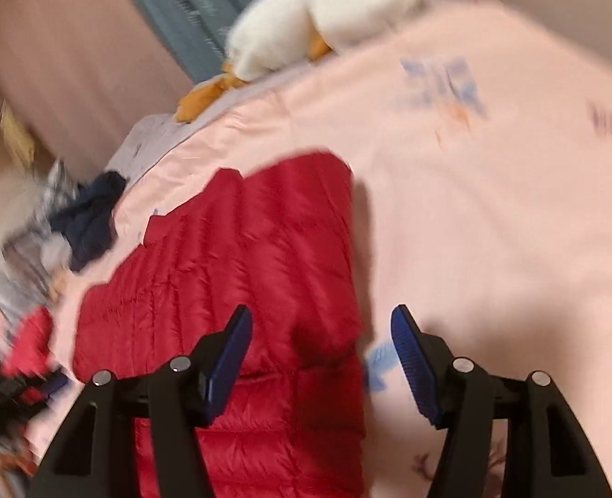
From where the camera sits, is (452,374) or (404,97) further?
(404,97)

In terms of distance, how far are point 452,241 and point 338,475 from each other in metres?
0.165

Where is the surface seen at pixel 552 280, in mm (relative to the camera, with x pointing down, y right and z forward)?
(21, 149, 122)

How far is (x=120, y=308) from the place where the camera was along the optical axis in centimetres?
25.8

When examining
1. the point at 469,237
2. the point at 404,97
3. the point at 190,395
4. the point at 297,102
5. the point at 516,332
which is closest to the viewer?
the point at 190,395

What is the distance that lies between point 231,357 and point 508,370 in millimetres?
140

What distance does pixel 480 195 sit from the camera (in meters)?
0.186

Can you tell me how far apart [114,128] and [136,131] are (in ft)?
0.655

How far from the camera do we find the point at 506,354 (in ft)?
0.392

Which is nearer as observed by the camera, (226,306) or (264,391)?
(264,391)

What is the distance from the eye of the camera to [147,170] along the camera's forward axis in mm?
564

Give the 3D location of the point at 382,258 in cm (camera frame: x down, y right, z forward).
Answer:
(0.7, 5.7, 20.6)

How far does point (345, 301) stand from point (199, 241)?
14.0 cm

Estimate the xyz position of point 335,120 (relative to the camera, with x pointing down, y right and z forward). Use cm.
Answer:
(-18.8, 4.2, 38.3)

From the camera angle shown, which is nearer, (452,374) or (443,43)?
(452,374)

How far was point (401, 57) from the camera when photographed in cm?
38.9

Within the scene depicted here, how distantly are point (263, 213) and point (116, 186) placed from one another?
0.695 meters

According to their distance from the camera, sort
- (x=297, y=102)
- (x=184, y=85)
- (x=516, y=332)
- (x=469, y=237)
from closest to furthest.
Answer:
1. (x=516, y=332)
2. (x=469, y=237)
3. (x=297, y=102)
4. (x=184, y=85)

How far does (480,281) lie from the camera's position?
0.501 ft

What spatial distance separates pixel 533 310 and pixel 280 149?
381 mm

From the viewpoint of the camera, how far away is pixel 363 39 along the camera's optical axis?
0.423 metres

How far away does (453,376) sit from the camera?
6.9 centimetres

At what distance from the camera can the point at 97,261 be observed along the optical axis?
2.095 ft
